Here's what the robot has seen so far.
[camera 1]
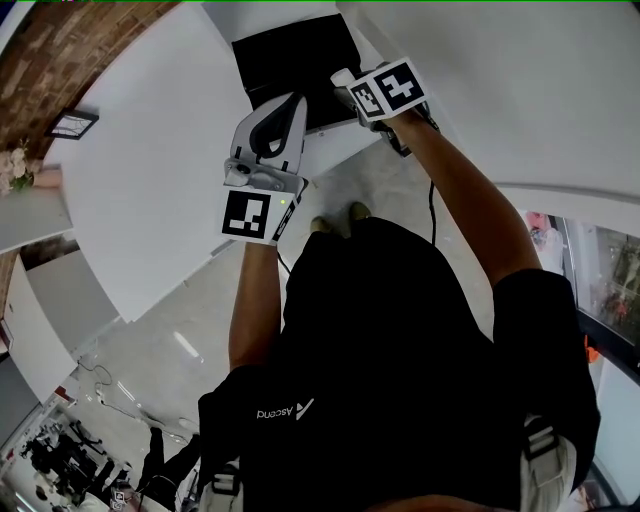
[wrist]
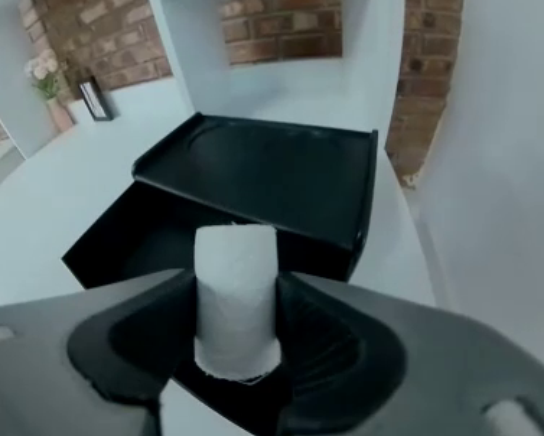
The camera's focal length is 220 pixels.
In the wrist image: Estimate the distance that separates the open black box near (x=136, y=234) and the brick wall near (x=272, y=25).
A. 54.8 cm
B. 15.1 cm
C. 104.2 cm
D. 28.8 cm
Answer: A
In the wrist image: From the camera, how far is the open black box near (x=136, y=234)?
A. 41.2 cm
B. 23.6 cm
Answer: B
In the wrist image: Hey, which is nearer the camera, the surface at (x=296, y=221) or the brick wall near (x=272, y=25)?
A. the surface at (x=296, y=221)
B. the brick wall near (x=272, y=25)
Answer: A
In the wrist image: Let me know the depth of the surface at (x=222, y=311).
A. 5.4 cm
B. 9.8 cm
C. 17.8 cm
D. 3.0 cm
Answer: B
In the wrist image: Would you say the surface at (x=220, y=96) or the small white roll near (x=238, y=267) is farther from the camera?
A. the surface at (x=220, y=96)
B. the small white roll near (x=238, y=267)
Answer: A
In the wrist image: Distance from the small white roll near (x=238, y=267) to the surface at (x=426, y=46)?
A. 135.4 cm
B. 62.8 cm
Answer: B
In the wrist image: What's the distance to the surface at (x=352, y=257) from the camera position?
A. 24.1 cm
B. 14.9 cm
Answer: B
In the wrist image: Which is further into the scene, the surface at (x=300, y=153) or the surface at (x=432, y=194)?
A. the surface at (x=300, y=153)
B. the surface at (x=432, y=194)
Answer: B
